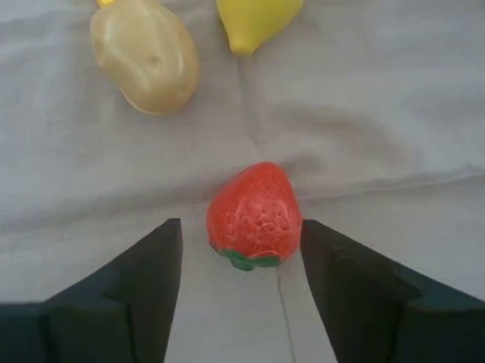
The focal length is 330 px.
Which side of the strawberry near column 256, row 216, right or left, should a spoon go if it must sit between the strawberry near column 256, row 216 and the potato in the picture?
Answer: left
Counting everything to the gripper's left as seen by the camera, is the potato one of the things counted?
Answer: yes
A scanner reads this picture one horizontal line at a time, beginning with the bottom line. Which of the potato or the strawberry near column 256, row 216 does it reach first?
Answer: the strawberry
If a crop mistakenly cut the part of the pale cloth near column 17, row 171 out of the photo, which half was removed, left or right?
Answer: left
